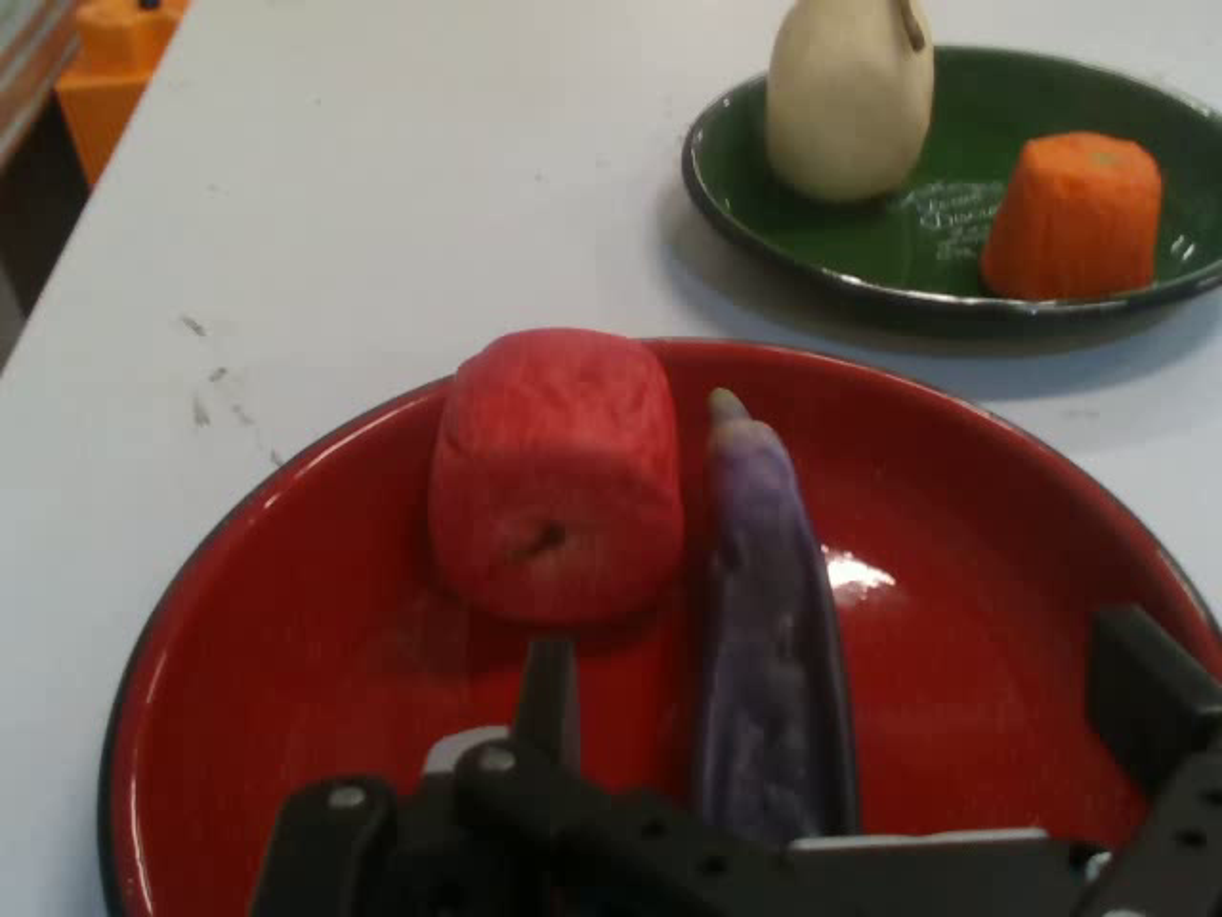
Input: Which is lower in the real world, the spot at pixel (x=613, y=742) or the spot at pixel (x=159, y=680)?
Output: spot at pixel (x=613, y=742)
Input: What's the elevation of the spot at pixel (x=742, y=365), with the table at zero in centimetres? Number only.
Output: 3.4
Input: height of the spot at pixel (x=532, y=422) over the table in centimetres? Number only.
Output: 6.5
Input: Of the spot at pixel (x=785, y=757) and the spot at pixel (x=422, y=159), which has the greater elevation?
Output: spot at pixel (x=785, y=757)
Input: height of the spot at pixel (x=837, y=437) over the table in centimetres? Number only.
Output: 1.9
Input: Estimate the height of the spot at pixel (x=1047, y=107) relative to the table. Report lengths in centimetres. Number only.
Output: 1.6
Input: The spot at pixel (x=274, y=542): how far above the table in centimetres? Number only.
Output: 3.0
